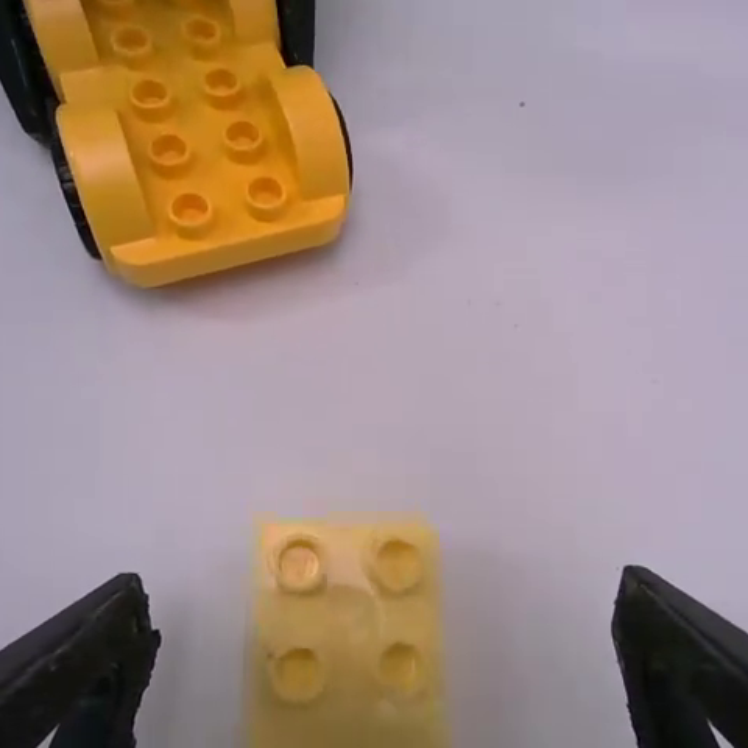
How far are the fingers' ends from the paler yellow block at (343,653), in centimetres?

About 1.1 cm

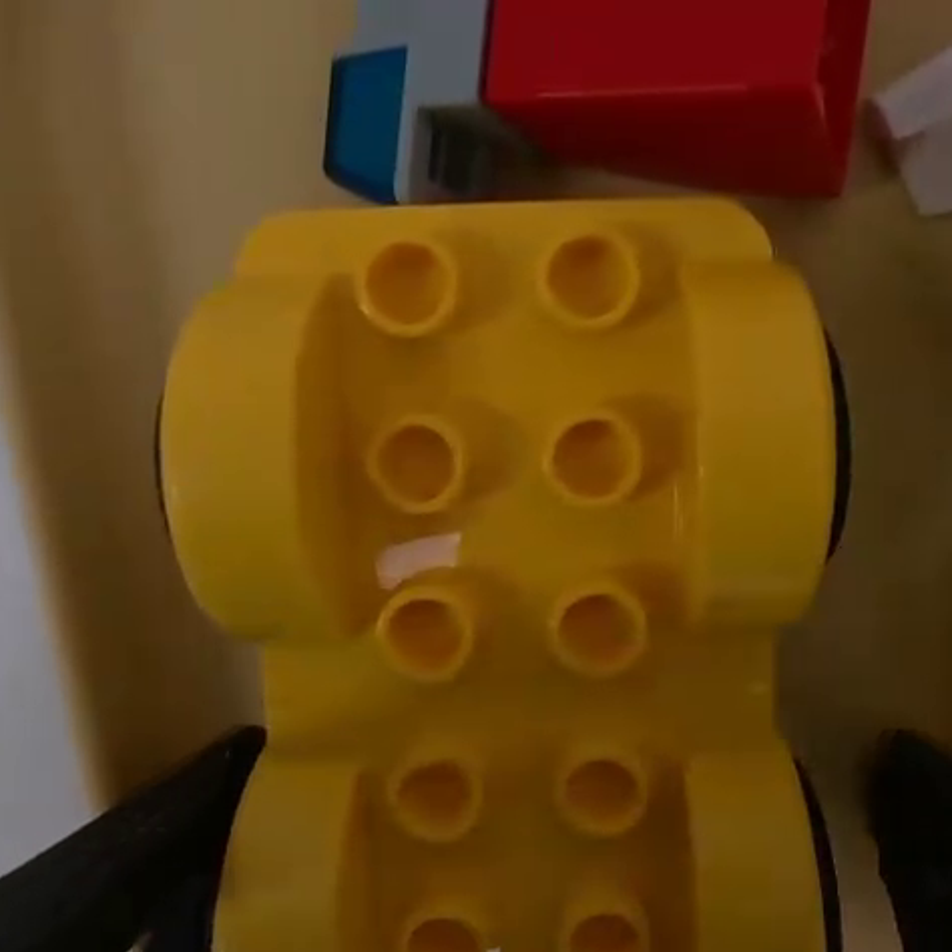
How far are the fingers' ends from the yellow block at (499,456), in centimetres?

About 4.6 cm

